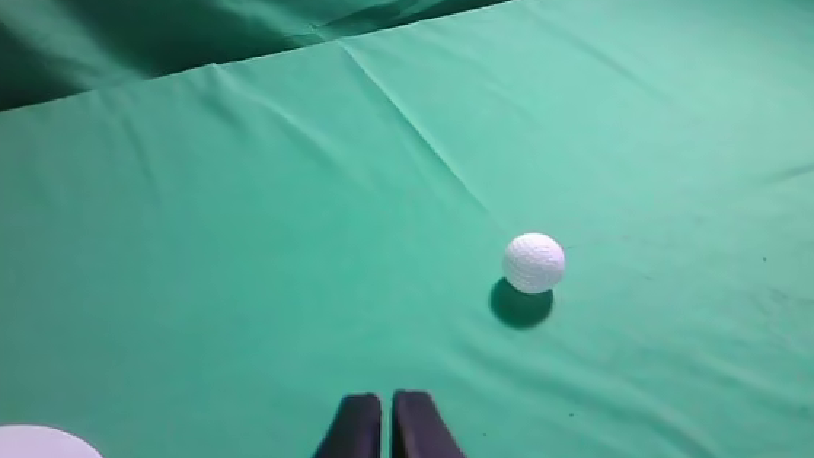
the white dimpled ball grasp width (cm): 3.7
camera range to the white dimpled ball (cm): 45.4
